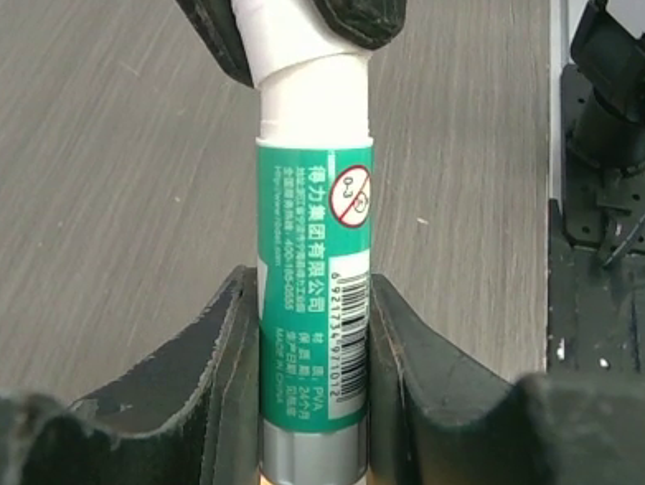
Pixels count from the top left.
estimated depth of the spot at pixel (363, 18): 9.3 centimetres.
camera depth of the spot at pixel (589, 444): 3.4 centimetres.
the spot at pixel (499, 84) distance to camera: 58.5 centimetres.
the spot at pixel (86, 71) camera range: 59.3 centimetres.
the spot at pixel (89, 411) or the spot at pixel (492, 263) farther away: The spot at pixel (492, 263).
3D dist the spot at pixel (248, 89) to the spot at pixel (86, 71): 15.4 centimetres.
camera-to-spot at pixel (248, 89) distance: 58.0 centimetres.
